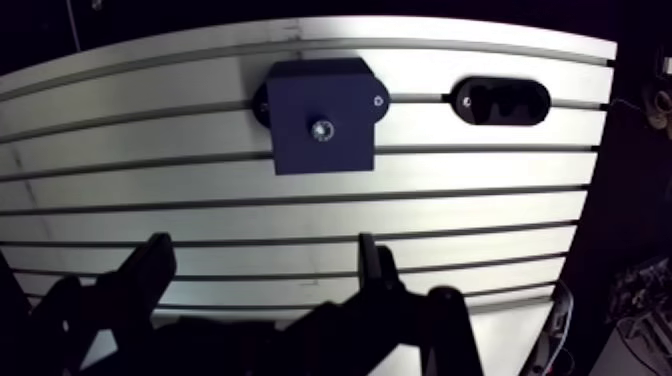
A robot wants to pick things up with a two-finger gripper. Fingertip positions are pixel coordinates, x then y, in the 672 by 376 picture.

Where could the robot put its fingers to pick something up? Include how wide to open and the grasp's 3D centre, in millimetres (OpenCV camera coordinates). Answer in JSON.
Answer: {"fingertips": [[502, 130], [504, 72]], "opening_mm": 58, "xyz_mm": [159, -89, 322]}

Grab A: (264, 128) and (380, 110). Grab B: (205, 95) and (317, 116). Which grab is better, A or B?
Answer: A

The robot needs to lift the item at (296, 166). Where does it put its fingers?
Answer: [[263, 119], [380, 113]]

